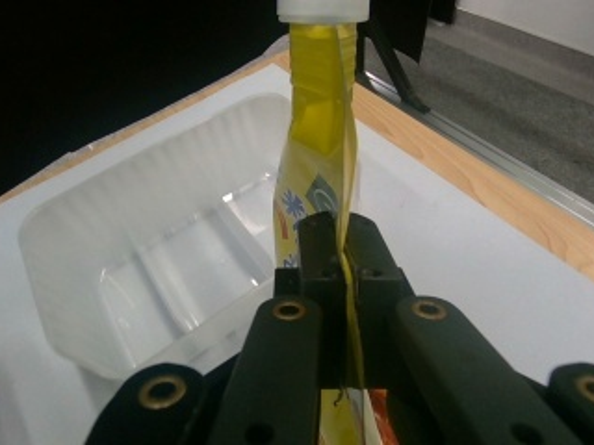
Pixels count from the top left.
Query: Estimate depth: the tray seen at (147, 251). Tell me briefly.
Result: 380mm.
Query: Depth reading at the spot at pixel (283, 314)? Tell me briefly.
Result: Estimated at 72mm.
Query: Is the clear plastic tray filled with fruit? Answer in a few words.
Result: No, it's empty.
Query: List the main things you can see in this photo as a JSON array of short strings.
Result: ["black gripper", "yellow container with a cap", "clear plastic tray", "white table surface", "wooden table edge", "grey carpet"]
Query: Please compute the straight-line distance between the point seen at (320, 158) and the tray seen at (147, 251). Answer in a sentence.
Result: My estimate is 302mm.
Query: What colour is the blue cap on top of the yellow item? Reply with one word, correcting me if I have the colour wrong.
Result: White
